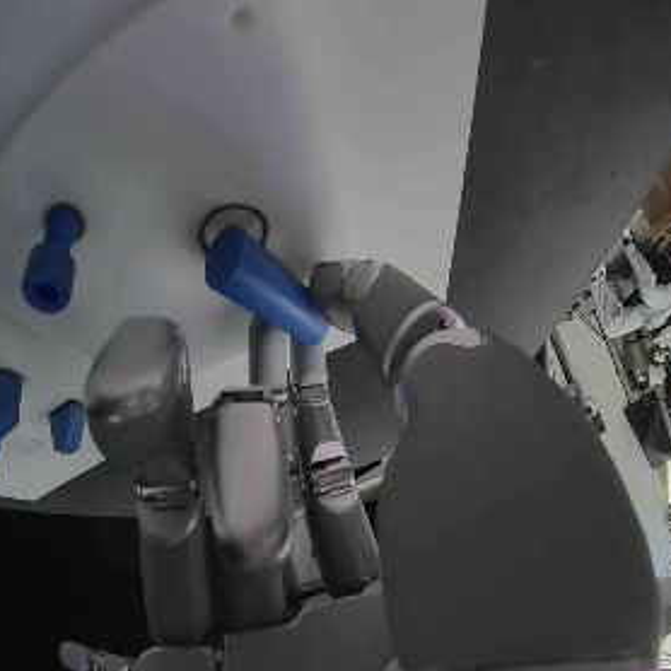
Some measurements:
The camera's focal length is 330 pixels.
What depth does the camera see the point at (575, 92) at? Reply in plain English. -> The range from the camera to the point at (575, 92) is 9.4 cm.
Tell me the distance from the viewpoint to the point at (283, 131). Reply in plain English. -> The point at (283, 131) sits 8.3 cm from the camera.
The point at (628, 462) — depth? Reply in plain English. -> The range from the camera to the point at (628, 462) is 205.2 cm.
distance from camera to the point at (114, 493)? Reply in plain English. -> The camera's distance to the point at (114, 493) comes out to 29.0 cm.
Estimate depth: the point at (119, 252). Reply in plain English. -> The depth of the point at (119, 252) is 9.0 cm.
